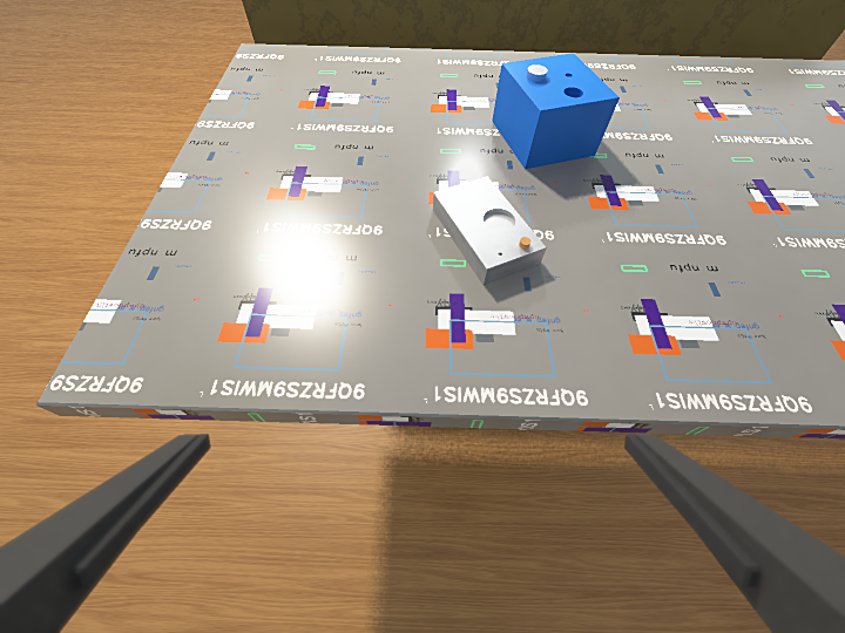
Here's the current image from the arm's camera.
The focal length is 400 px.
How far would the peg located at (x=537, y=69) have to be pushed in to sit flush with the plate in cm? 0.8 centimetres
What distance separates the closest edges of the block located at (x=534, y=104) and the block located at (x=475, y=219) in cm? 7.2 centimetres
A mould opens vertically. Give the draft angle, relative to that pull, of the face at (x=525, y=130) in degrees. 0°
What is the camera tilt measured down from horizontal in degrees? 57°
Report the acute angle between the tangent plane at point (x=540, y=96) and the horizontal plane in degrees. 0°
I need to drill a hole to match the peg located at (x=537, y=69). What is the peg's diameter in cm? 2.3 centimetres
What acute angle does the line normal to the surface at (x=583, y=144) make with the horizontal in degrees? 0°
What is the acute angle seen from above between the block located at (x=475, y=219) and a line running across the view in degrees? 65°
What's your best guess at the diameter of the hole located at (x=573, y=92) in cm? 2.2 centimetres
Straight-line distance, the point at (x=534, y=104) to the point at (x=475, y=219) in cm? 15.5 centimetres
